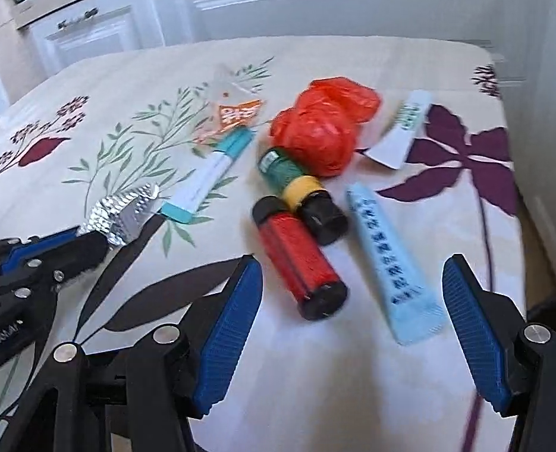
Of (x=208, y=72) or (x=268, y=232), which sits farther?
(x=208, y=72)

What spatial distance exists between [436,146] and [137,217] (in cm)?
19.8

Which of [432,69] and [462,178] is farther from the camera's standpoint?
[432,69]

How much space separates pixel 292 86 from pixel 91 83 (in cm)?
35.9

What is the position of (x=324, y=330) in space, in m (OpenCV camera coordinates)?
(0.019, 0.047, 0.160)

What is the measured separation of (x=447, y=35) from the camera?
59.6 centimetres

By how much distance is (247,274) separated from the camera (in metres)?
0.115

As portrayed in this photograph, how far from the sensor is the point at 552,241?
0.662 metres

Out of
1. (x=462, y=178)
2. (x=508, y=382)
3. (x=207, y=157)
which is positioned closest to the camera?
(x=508, y=382)

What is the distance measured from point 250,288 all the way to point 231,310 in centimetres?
1.8

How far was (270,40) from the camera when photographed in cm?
44.2

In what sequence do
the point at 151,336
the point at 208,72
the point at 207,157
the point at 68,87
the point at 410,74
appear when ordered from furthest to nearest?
1. the point at 68,87
2. the point at 208,72
3. the point at 410,74
4. the point at 207,157
5. the point at 151,336

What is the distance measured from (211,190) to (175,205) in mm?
27

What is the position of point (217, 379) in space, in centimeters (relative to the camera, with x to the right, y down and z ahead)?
(-1.6, 3.8, 8.6)

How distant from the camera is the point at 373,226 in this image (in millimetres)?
177

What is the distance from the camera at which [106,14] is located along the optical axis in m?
0.642

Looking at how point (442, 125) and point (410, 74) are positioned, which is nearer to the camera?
point (442, 125)

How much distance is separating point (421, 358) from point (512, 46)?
0.743 metres

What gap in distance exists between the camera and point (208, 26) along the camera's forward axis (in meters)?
0.661

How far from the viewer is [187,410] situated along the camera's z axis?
7.3 cm

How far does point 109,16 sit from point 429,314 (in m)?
0.823

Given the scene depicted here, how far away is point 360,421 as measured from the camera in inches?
5.03

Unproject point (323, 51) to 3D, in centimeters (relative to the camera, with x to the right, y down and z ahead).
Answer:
(4.7, -19.8, 38.3)
